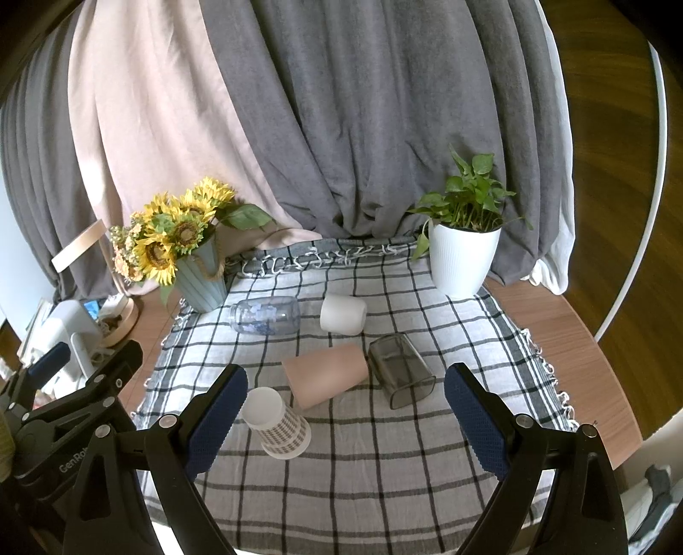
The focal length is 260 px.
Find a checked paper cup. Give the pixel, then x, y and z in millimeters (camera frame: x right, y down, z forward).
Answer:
(278, 427), at (-71, 144, 249)

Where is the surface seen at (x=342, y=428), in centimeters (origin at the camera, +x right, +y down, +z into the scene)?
(-0.4, 17.9, 31.7)

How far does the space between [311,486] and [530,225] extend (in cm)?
55.2

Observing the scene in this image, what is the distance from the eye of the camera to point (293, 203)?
2.024 feet

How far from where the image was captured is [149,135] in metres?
0.383

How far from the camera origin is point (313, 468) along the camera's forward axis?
27.3 cm

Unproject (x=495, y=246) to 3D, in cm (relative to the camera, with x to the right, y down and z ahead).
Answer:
(27.1, -8.3, 41.4)

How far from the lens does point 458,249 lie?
1.345ft

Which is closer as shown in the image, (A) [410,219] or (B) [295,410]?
(B) [295,410]

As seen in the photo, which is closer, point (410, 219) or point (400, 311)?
point (400, 311)

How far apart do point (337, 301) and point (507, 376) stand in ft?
0.980

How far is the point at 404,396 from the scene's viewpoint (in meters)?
0.343

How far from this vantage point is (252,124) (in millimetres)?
434

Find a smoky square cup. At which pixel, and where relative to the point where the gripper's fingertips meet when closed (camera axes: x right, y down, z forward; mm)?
[399, 369], offset (69, 62, 195)

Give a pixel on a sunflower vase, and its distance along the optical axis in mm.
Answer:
(200, 276), 472 mm

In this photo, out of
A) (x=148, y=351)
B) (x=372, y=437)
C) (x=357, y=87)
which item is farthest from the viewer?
(x=148, y=351)

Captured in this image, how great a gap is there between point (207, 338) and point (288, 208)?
0.371 meters

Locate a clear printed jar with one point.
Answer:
(264,315)

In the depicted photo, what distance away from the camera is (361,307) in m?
0.420

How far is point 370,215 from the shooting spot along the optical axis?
0.586 meters

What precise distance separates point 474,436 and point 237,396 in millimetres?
95

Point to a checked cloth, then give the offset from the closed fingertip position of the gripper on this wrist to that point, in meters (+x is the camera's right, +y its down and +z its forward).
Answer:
(362, 469), offset (0.021, 0.179, 0.139)

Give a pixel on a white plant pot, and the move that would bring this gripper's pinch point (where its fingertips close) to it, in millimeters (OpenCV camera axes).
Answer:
(462, 261), offset (203, -92, 292)
